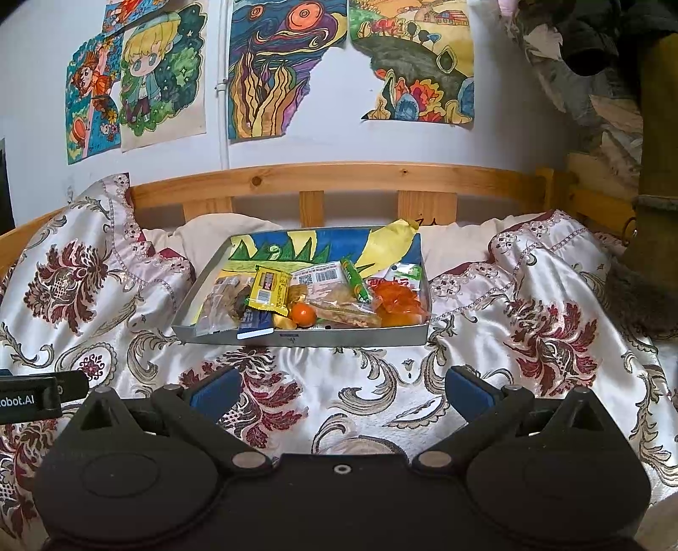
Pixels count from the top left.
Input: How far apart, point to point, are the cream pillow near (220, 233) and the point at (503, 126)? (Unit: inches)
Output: Just about 25.2 in.
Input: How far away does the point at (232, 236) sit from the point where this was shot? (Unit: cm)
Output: It's about 59.1 cm away.
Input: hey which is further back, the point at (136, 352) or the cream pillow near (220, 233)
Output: Looks like the cream pillow near (220, 233).
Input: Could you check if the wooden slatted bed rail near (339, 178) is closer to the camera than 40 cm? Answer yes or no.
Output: no
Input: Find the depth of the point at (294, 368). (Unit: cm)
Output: The camera is 36.3 cm from the point at (294, 368).
